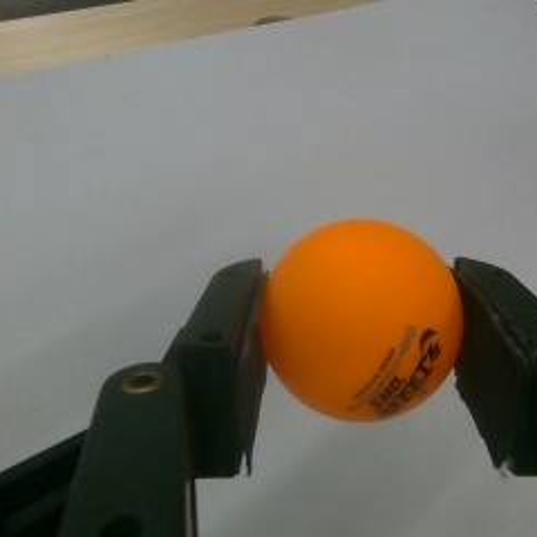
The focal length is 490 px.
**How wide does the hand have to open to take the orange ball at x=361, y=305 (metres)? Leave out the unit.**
0.033

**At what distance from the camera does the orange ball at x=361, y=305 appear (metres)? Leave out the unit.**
0.069

